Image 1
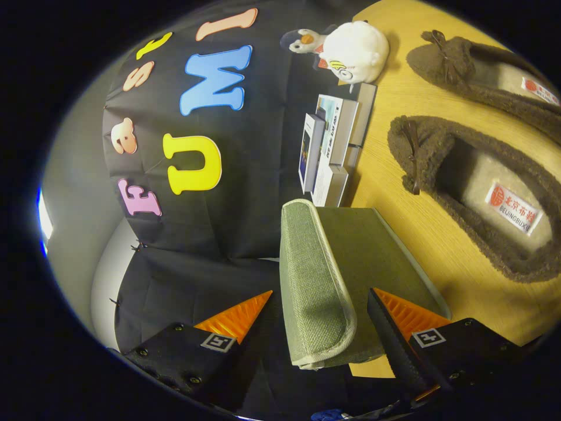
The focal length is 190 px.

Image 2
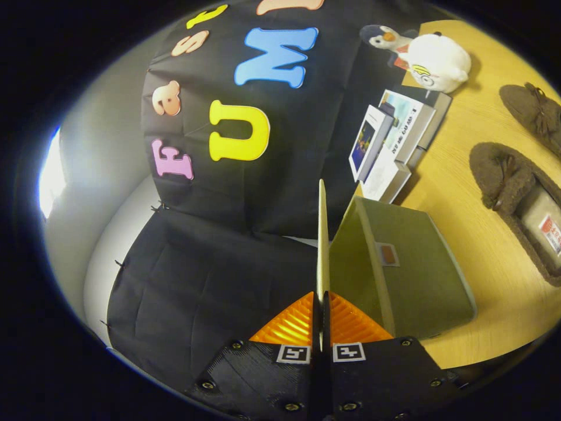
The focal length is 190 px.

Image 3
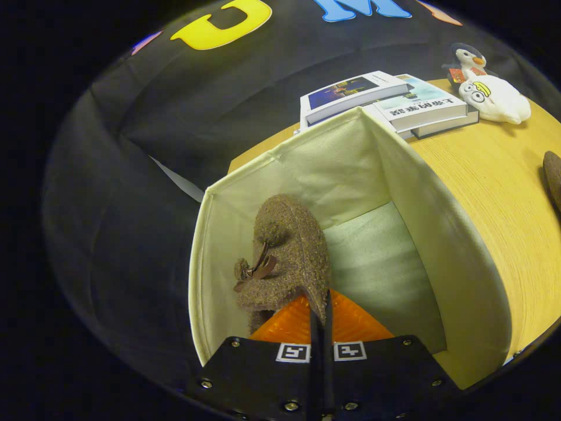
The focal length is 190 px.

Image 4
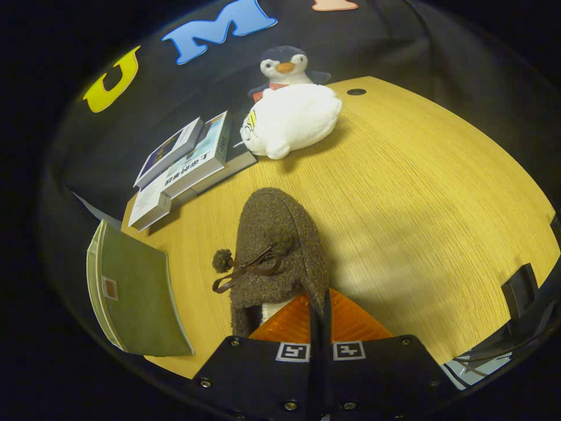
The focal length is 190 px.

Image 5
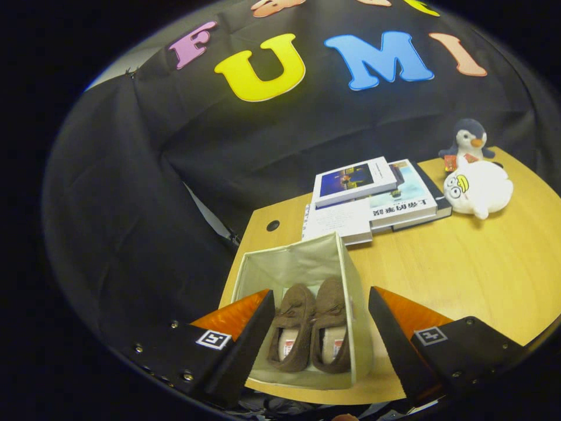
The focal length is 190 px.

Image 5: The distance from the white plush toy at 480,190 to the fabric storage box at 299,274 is 0.465m.
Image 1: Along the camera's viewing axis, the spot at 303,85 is 0.599m out.
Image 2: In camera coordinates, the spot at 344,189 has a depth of 0.870m.
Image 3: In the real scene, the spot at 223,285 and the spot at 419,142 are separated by 0.385m, point to point.
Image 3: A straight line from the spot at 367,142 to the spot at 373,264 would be 0.174m long.
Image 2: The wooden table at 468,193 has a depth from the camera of 0.198m.
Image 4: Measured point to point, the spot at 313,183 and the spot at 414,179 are 0.153m apart.
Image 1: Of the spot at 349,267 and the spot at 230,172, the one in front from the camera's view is the spot at 349,267.
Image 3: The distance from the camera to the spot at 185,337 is 0.437m.
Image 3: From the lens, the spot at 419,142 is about 0.257m away.
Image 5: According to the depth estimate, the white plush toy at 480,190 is 0.245m from the camera.
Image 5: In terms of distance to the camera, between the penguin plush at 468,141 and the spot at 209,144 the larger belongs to the spot at 209,144.
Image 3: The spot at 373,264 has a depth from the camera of 0.219m.
